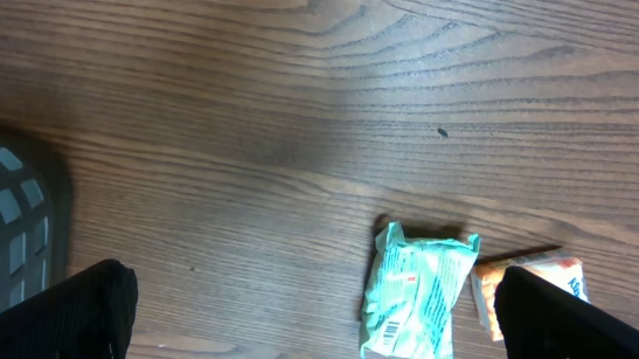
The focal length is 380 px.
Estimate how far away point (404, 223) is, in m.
0.291
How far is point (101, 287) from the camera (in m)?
0.085
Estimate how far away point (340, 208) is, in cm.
28.9
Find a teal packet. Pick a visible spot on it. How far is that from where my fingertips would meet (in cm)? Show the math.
Where the fingertips would meet: pixel (308, 284), depth ≈ 9.5 cm
Teal packet: pixel (421, 266), depth ≈ 26.8 cm
Forward = object depth - fingertip depth = 26.8 - 9.5 = 17.3 cm
Right of the fingertips ≈ 7.8 cm
Down from the fingertips ≈ 4.9 cm
Straight-line distance = sqrt(forward^2 + right^2 + down^2) = sqrt(17.3^2 + 7.8^2 + 4.9^2) = 19.6 cm
